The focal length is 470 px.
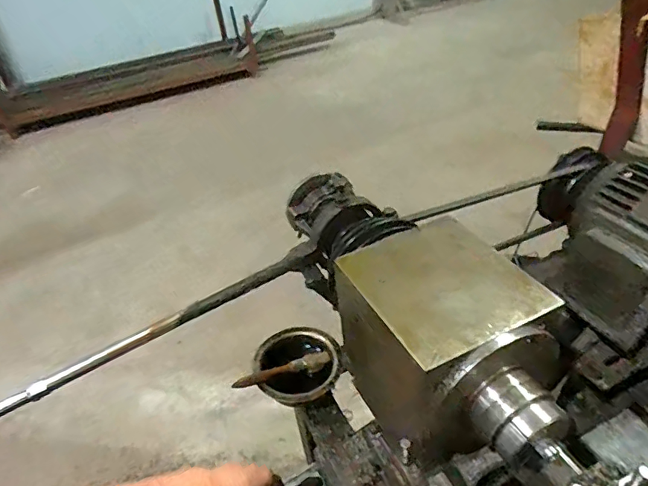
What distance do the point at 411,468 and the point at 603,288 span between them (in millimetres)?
318

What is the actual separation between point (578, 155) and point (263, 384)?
57.9 centimetres

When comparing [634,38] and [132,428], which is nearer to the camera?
[634,38]

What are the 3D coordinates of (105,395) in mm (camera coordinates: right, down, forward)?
(-741, 520, 1608)

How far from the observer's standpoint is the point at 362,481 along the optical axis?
629mm

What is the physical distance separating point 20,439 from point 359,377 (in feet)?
4.56

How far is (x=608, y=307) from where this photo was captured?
569 mm

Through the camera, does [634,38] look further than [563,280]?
Yes

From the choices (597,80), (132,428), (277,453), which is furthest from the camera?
(132,428)

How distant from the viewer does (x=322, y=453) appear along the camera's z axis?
0.67 m

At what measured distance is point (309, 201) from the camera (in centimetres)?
71.0

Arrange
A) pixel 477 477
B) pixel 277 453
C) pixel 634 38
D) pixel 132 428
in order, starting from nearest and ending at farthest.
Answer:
pixel 477 477 < pixel 634 38 < pixel 277 453 < pixel 132 428

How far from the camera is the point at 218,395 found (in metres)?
1.61

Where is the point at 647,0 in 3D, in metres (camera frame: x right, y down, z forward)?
(0.483, -0.363, 0.707)

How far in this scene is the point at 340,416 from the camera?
712mm

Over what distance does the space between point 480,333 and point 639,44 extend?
24.61 inches

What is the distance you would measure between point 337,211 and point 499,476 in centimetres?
40.0

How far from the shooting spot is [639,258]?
1.756 ft

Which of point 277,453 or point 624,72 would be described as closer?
point 624,72

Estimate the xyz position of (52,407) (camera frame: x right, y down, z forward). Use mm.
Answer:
(-887, 538, 1547)

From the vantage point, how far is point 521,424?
39.5cm

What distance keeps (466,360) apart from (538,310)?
85 millimetres

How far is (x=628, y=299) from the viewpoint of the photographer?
1.799ft
